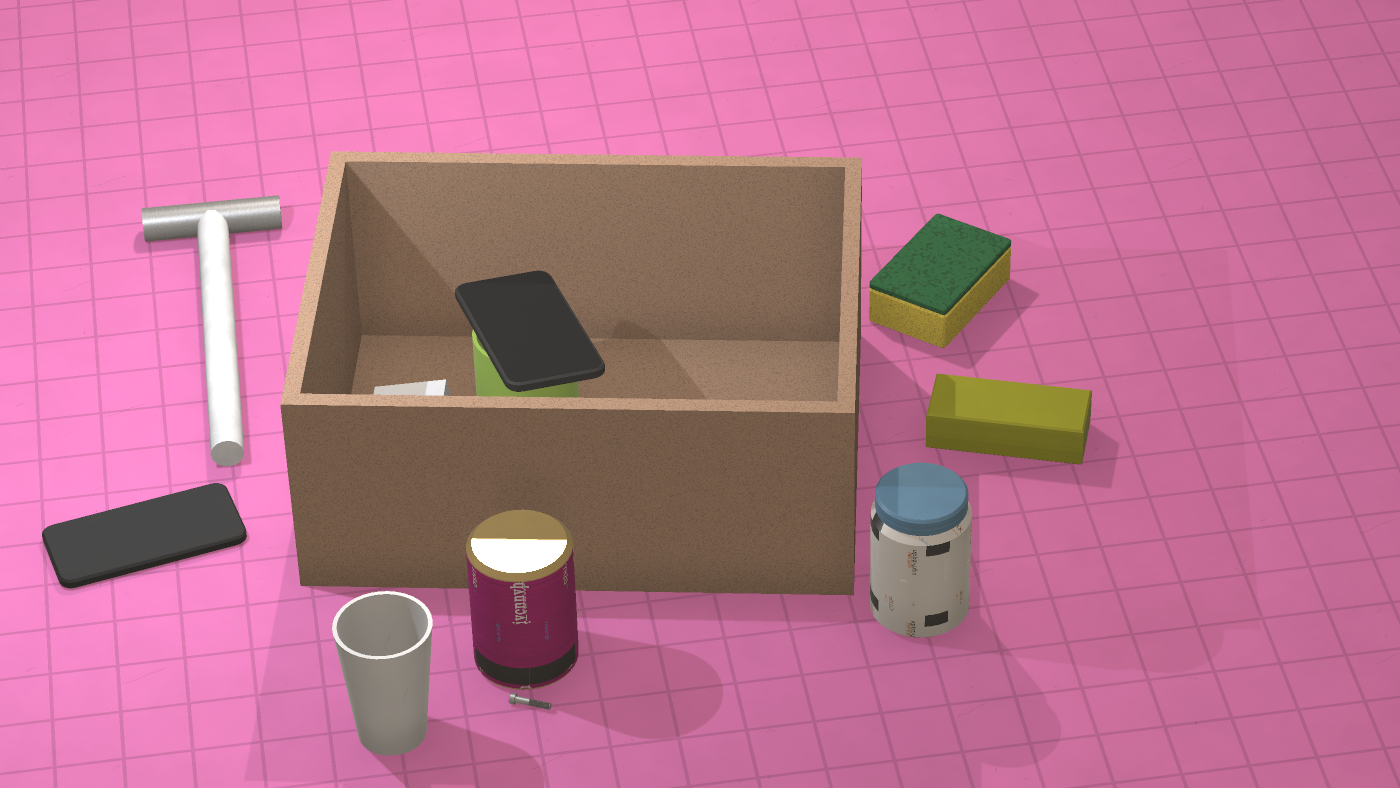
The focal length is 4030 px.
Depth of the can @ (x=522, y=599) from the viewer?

2.77 metres

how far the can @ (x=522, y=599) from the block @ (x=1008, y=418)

0.44 metres

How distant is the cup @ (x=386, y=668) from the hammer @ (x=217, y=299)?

0.52 metres

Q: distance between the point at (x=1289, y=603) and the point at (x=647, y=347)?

0.55 metres

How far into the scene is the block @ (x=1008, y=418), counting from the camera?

2.99 metres

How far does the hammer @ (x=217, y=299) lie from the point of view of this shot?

3.14 metres

